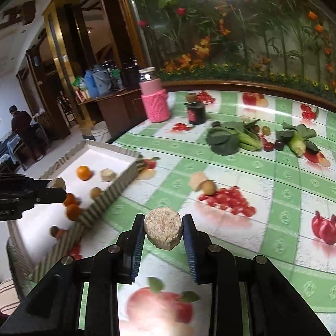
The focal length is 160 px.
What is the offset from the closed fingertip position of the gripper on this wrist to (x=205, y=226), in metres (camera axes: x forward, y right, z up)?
(0.082, 0.056, -0.037)

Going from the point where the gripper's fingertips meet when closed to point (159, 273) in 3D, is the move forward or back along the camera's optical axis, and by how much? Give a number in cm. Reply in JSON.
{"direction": "forward", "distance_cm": 4.0}

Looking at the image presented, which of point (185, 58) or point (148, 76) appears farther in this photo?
point (185, 58)

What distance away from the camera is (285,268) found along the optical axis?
13.0cm

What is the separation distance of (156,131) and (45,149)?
379.3 cm

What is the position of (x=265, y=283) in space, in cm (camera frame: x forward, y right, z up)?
(4.7, 4.5, -5.1)

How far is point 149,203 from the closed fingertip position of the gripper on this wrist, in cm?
13.8

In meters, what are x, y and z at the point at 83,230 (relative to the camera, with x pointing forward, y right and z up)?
(0.223, -0.141, -0.102)

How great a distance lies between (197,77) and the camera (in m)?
1.130

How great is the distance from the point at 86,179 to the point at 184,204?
23.2 cm

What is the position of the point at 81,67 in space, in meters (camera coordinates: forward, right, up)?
(1.563, -1.119, 1.345)

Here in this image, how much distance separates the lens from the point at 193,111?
1.425 ft

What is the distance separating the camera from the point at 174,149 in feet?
1.214

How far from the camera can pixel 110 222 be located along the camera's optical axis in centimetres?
24.2

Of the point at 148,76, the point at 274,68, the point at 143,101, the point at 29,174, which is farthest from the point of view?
the point at 29,174

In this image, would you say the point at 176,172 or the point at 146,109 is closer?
the point at 176,172

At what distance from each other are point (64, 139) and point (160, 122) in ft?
11.537

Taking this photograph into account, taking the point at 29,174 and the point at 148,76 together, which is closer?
the point at 148,76

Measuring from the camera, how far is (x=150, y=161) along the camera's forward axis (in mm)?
355

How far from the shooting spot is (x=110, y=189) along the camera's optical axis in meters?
0.263

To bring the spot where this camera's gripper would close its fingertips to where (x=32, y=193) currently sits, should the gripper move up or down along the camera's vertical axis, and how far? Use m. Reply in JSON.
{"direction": "up", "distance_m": 0.020}

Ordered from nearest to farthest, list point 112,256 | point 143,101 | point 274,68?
point 112,256, point 143,101, point 274,68

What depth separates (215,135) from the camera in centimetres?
35.9

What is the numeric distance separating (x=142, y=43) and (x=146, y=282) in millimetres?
1607

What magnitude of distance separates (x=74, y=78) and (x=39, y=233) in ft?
6.785

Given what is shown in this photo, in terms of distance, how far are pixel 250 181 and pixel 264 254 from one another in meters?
0.134

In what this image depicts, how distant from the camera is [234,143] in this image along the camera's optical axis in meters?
0.311
